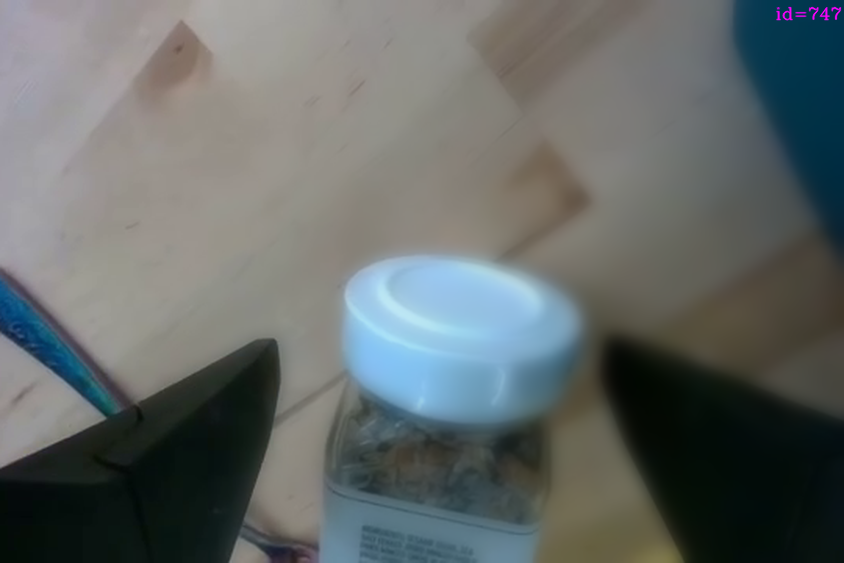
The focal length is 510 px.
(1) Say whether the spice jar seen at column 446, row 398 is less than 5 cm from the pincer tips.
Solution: Yes.
